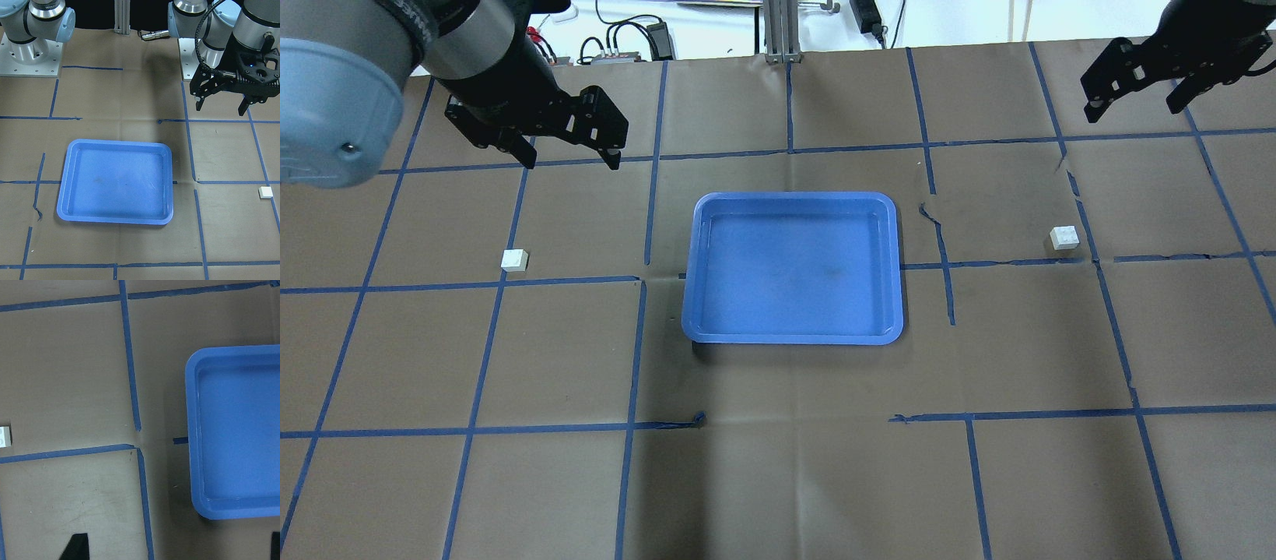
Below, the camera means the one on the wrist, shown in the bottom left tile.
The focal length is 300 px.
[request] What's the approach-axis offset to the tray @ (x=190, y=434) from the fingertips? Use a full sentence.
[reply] Along where the gripper points, the separation between its tips and the tray @ (x=190, y=434) is 11.8 inches.
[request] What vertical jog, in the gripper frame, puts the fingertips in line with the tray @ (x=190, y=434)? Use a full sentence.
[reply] To line the gripper up with the tray @ (x=190, y=434) in its own frame, it must move 0.7 inches up.
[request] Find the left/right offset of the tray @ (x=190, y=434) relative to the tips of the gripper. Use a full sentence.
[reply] The off-center distance of the tray @ (x=190, y=434) from the gripper centerline is 1.4 inches right.
